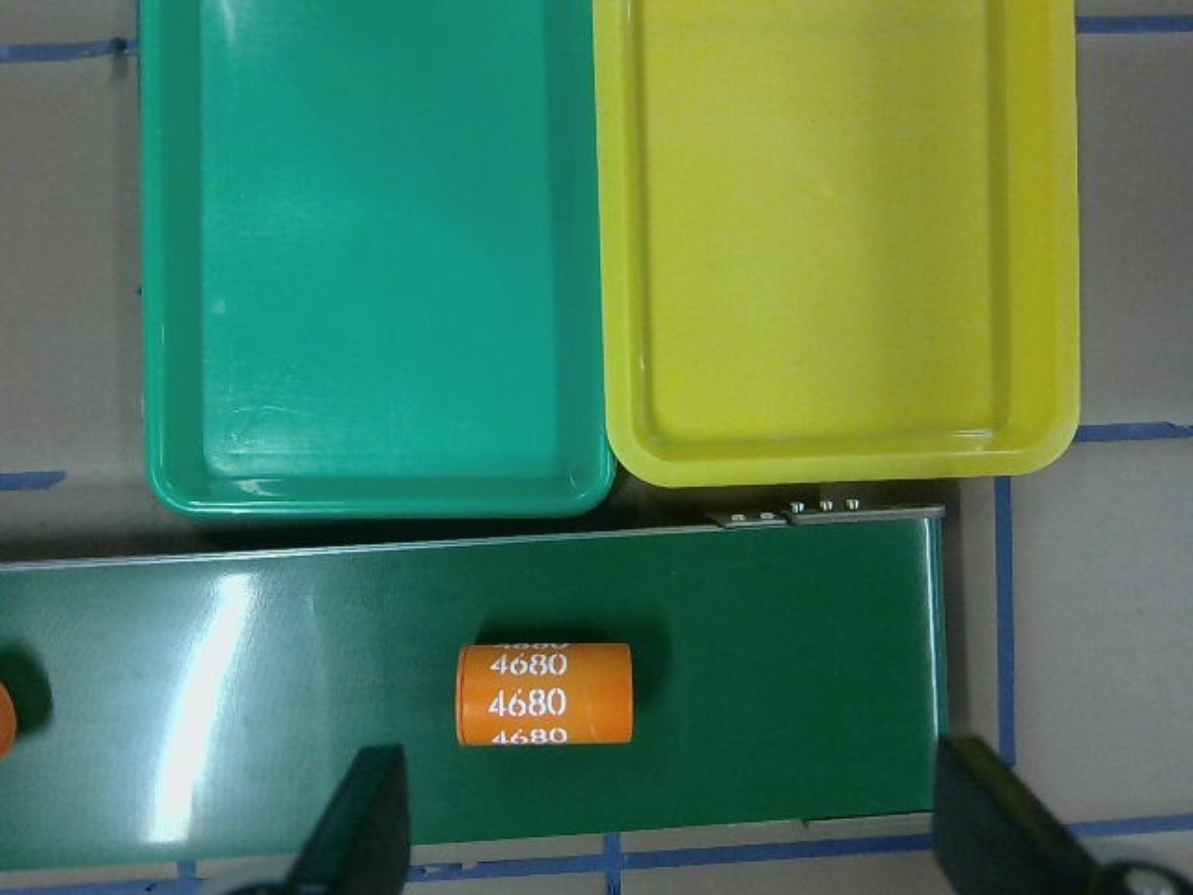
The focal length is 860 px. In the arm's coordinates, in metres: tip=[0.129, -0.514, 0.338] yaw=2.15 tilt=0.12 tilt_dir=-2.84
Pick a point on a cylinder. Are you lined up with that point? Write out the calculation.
Cylinder: pixel (524, 694)
Where the gripper would land: (608, 578)
Offset right in the picture ≈ -0.042 m
Offset up in the picture ≈ -0.051 m
Picture right, in the arm's axes = (cos(yaw), sin(yaw)) = (cos(2.15), sin(2.15)) = (-0.547, 0.837)
Picture up, in the arm's axes = (-sin(yaw), cos(yaw)) = (-0.837, -0.547)
Move = offset right · picture right + offset up · picture up = -0.042 · (-0.547, 0.837) + (-0.051) · (-0.837, -0.547) = (0.066, -0.007) m
Goal = tip + move = (0.129, -0.514) + (0.066, -0.007) = (0.195, -0.521) m
Distance to move = √(0.066² + (-0.007)²) = 0.066 m
Lined up (within 0.02 m)? 0.066 ≥ 0.02, so no
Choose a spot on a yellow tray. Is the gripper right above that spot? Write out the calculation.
Yellow tray: pixel (839, 178)
Where the gripper would land: (608, 578)
Offset right in the picture ≈ 0.140 m
Offset up in the picture ≈ 0.221 m
Picture right, in the arm's axes = (cos(yaw), sin(yaw)) = (cos(2.15), sin(2.15)) = (-0.547, 0.837)
Picture up, in the arm's axes = (-sin(yaw), cos(yaw)) = (-0.837, -0.547)
Move = offset right · picture right + offset up · picture up = 0.140 · (-0.547, 0.837) + 0.221 · (-0.837, -0.547) = (-0.262, -0.004) m
Goal = tip + move = (0.129, -0.514) + (-0.262, -0.004) = (-0.133, -0.518) m
Distance to move = √((-0.262)² + (-0.004)²) = 0.262 m
Lined up (within 0.02 m)? 0.262 ≥ 0.02, so no
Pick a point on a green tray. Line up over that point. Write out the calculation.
Green tray: pixel (375, 247)
Where the gripper would land: (608, 578)
Offset right in the picture ≈ -0.127 m
Offset up in the picture ≈ 0.184 m
Picture right, in the arm's axes = (cos(yaw), sin(yaw)) = (cos(2.15), sin(2.15)) = (-0.547, 0.837)
Picture up, in the arm's axes = (-sin(yaw), cos(yaw)) = (-0.837, -0.547)
Move = offset right · picture right + offset up · picture up = -0.127 · (-0.547, 0.837) + 0.184 · (-0.837, -0.547) = (-0.085, -0.207) m
Goal = tip + move = (0.129, -0.514) + (-0.085, -0.207) = (0.044, -0.721) m
Distance to move = √((-0.085)² + (-0.207)²) = 0.224 m
Already lined up (within 0.02 m)? 0.224 ≥ 0.02, so no
